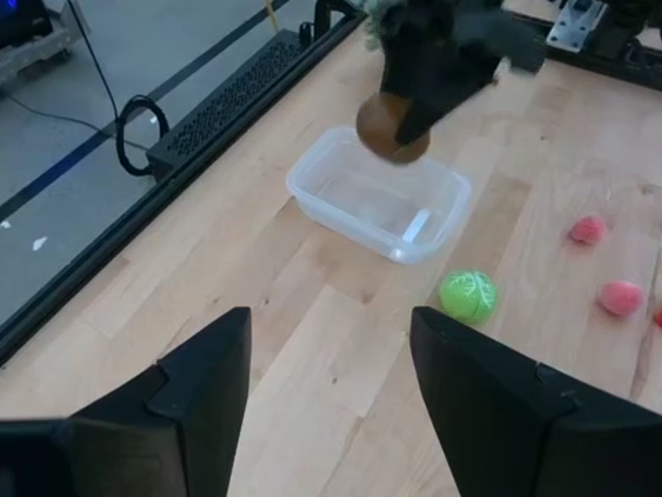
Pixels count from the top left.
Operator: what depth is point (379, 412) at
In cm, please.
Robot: The camera is 38.1cm from point (379, 412).
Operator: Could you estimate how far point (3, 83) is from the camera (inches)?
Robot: It's 75.3in away.
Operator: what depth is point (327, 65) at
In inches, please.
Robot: It's about 26.5in away.
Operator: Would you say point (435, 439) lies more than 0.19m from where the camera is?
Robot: Yes.
